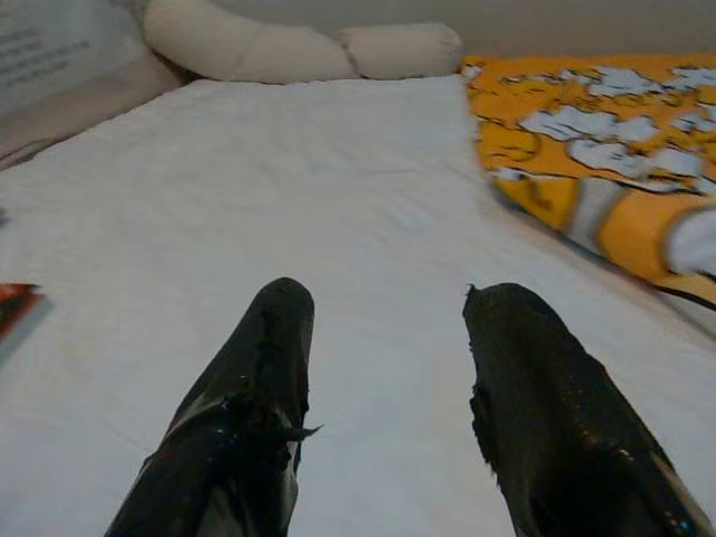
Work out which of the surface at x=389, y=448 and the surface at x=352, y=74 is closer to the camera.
the surface at x=389, y=448
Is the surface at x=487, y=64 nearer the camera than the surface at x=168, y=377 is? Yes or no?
no
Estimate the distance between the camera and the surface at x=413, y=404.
311mm
